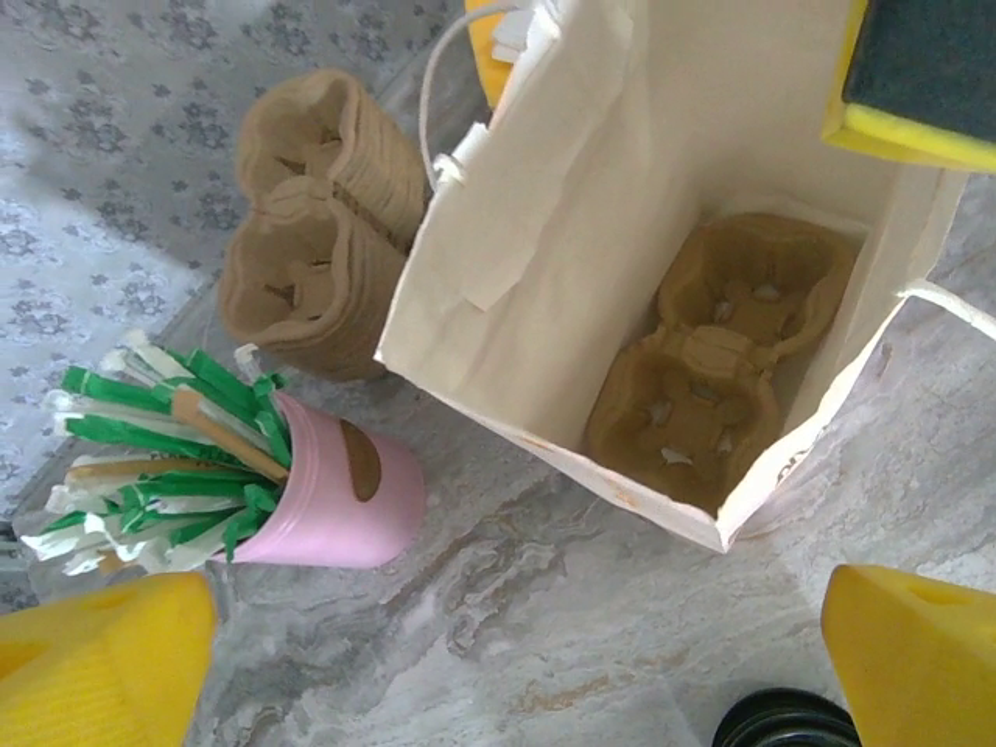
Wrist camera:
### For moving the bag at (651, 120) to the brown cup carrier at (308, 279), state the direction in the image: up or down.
Down

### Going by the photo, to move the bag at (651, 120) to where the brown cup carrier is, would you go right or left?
Left

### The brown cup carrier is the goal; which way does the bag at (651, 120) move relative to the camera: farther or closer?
Farther

